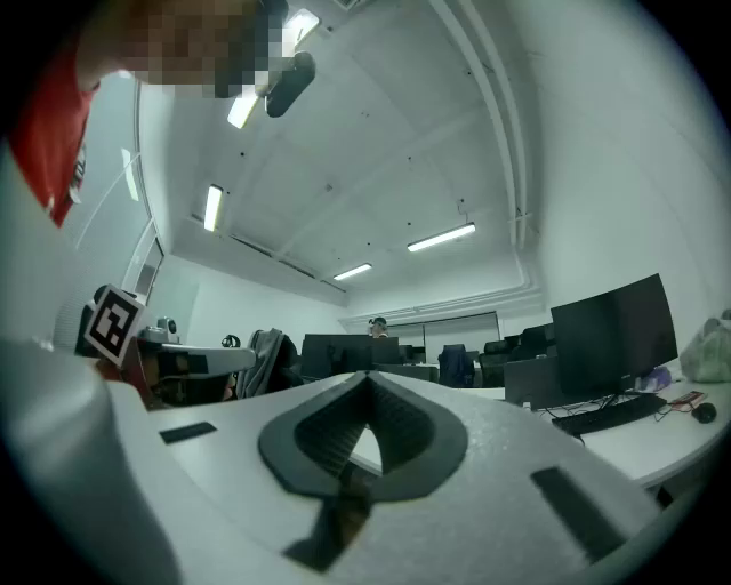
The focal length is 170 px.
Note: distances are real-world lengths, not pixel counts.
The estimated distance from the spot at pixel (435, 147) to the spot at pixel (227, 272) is 15.7 ft.
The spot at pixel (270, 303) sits 13.5 ft from the camera.
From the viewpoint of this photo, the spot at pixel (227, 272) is 11.4 ft away.
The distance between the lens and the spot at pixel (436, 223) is 10.1 ft.
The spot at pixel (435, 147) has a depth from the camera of 5.8 ft.
